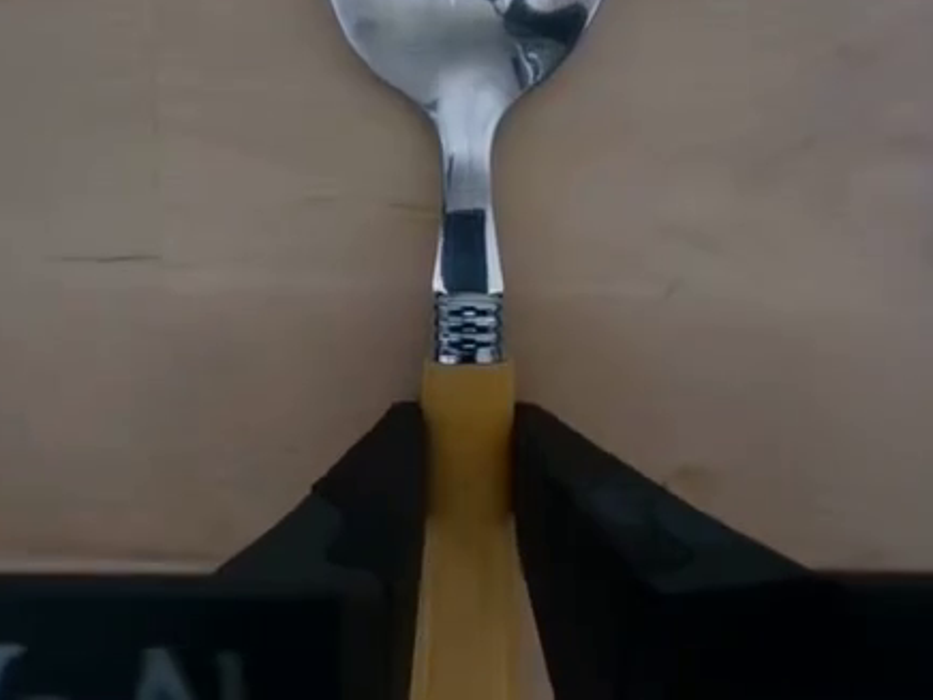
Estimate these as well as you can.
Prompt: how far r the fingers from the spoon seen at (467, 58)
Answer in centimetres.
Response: The spoon seen at (467, 58) is 5.7 centimetres away.

